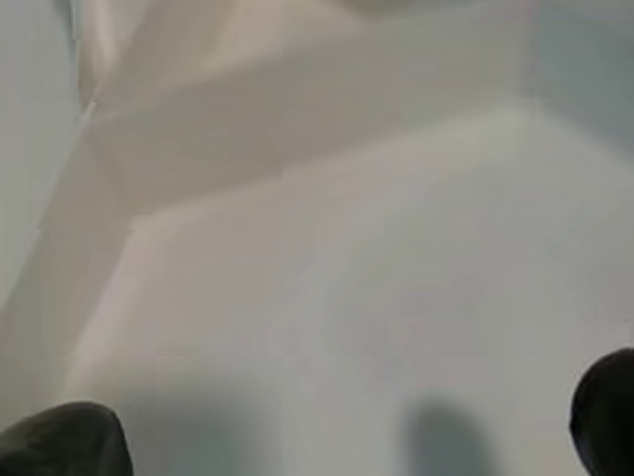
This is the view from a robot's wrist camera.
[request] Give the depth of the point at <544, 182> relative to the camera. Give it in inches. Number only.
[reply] 7.5
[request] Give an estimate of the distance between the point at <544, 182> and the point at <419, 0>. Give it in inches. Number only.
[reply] 2.5
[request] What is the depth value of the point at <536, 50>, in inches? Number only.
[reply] 7.8
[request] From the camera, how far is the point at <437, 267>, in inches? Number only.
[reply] 7.2
